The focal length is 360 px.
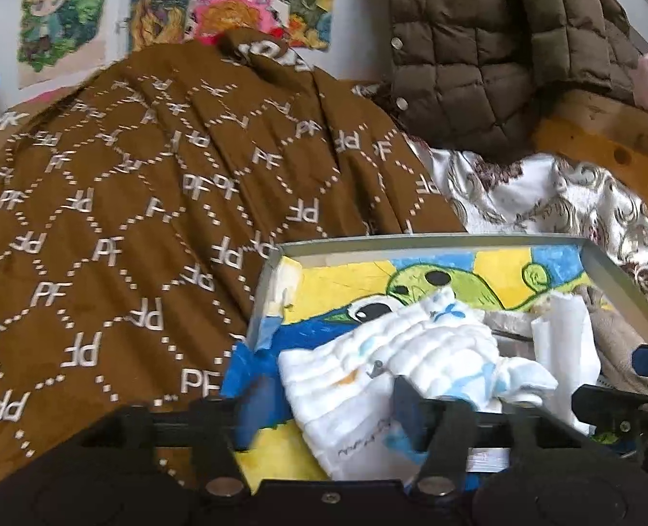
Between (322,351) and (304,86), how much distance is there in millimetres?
387

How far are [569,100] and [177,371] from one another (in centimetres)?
69.3

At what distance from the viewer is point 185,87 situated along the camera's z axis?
428 millimetres

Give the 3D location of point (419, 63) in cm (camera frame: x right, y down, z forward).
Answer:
(18.4, -40.1, 61.9)

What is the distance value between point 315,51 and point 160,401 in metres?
0.918

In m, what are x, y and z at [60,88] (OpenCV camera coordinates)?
(-0.599, -0.417, 0.588)

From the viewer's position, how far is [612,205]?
0.370 meters

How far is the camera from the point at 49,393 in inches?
7.21

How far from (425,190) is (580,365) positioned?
11.00 inches

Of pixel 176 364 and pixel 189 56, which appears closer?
pixel 176 364

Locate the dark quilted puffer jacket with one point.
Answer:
[496,47]

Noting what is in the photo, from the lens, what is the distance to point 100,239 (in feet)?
0.928

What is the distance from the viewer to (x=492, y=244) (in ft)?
1.175

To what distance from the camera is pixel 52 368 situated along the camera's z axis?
19.8 cm

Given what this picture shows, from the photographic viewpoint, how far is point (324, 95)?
1.453 ft

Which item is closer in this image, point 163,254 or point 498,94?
point 163,254

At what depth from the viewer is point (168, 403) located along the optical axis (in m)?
0.214

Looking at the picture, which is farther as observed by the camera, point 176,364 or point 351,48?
point 351,48
